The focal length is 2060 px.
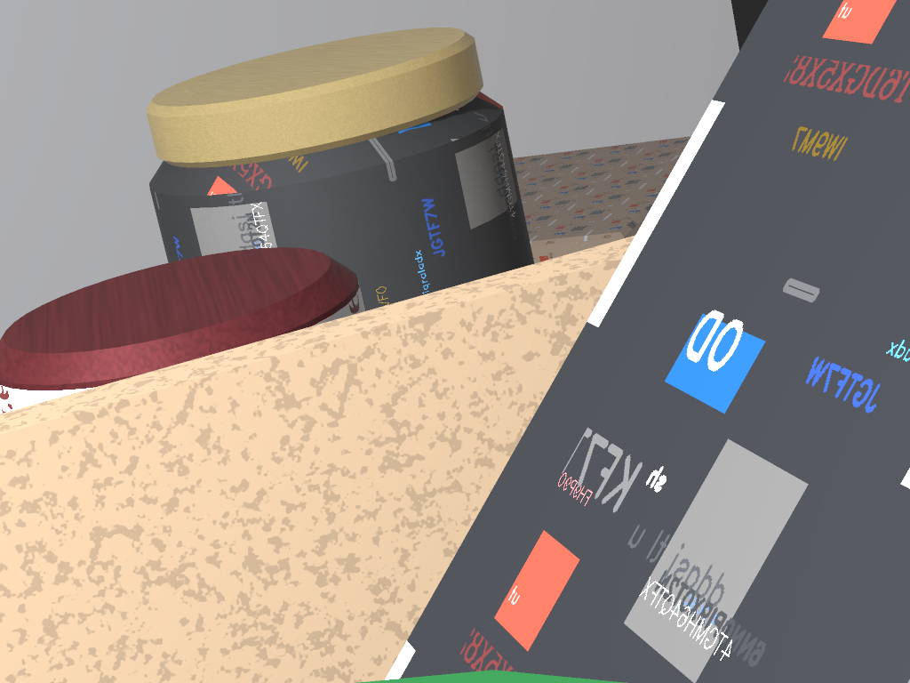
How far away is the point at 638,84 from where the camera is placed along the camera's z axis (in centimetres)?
331.4

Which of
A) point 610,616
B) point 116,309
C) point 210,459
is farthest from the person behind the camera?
point 116,309

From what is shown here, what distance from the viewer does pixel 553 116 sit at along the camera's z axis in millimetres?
3255

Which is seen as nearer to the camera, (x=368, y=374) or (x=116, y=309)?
(x=368, y=374)

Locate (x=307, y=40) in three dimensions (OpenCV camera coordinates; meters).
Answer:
(-0.218, -0.446, 3.055)

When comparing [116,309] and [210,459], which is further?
[116,309]

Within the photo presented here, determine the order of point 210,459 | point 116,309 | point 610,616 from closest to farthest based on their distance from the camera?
point 610,616
point 210,459
point 116,309

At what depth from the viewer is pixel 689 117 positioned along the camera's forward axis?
3.366m

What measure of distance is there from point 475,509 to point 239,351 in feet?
0.149

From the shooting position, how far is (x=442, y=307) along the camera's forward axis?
32.2 cm

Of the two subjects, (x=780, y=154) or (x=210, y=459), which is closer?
(x=780, y=154)

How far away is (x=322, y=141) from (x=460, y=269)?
0.045m

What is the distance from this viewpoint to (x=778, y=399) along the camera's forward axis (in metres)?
0.234

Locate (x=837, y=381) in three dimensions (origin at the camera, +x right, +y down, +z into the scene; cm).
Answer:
(4.2, 0.4, 22.5)

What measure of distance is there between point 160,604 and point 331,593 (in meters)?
0.027

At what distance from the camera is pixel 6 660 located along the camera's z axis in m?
0.310

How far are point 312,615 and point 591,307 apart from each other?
0.216 feet

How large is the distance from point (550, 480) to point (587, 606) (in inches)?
1.10

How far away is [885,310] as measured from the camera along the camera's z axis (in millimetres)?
223

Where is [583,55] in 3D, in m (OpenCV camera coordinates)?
(0.203, -0.452, 3.262)

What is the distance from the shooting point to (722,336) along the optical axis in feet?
0.825

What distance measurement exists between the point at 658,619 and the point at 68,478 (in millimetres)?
110

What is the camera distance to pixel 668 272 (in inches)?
10.71
